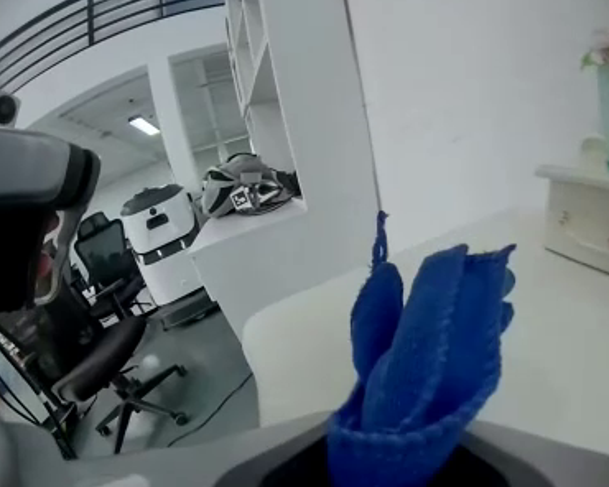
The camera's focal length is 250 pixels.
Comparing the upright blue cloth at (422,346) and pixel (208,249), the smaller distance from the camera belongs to the upright blue cloth at (422,346).
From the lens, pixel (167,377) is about 143.6cm away.
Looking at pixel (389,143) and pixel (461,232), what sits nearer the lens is pixel (461,232).
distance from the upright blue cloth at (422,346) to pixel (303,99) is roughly 77.0cm
